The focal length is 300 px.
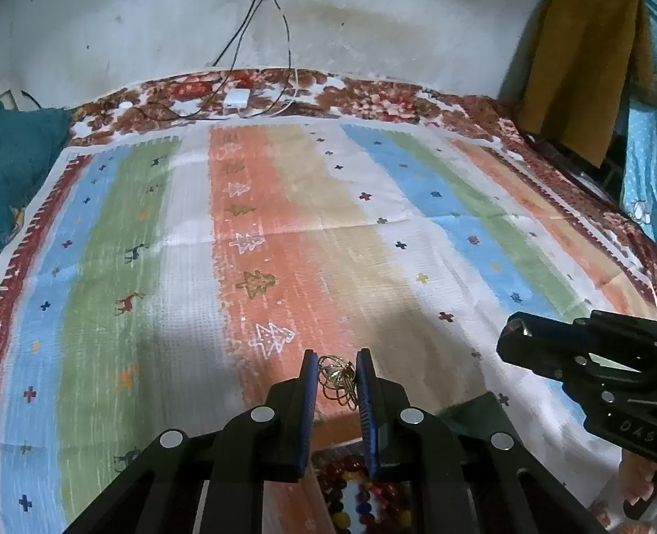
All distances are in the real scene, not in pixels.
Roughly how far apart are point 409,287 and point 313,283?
0.362 feet

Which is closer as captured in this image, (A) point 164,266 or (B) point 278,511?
(B) point 278,511

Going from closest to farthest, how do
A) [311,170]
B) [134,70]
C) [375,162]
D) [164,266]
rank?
[164,266]
[311,170]
[375,162]
[134,70]

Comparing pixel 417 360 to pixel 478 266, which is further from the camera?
pixel 478 266

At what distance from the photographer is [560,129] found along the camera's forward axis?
2.773ft

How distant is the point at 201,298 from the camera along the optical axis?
0.278 metres

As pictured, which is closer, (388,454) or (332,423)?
(388,454)

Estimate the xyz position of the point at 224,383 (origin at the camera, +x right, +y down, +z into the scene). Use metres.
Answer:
(-0.086, 0.094, 0.220)

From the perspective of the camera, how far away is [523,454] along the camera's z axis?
0.053 meters

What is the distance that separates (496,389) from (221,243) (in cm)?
34.0

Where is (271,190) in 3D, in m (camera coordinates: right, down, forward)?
(-0.087, -0.117, 0.437)

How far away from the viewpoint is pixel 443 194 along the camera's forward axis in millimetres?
509

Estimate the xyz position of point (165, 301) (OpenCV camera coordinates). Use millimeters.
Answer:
(-164, 32, 266)

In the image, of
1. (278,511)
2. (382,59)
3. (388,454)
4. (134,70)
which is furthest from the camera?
(382,59)

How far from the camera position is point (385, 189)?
1.590ft

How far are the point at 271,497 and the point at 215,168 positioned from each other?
18.69 inches

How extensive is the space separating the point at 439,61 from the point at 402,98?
1.046ft

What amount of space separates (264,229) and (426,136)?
2.063 ft

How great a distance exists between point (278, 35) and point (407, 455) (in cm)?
107.7

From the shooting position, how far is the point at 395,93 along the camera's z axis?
90.4cm

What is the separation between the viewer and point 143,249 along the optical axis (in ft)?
1.020

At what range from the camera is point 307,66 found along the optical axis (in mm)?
858

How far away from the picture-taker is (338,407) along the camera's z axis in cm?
22.0
